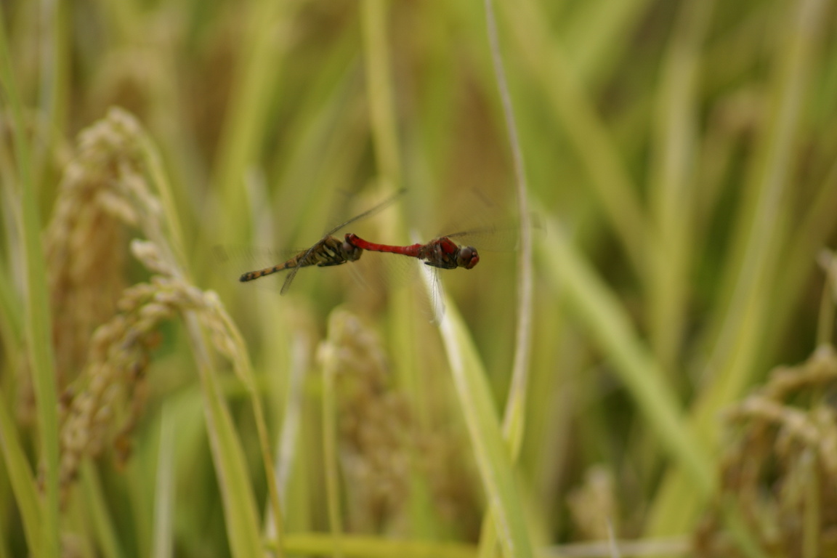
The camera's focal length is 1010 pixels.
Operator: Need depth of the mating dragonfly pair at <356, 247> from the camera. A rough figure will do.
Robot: approximately 12 inches
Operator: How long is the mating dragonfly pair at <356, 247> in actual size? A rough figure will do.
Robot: approximately 3 inches
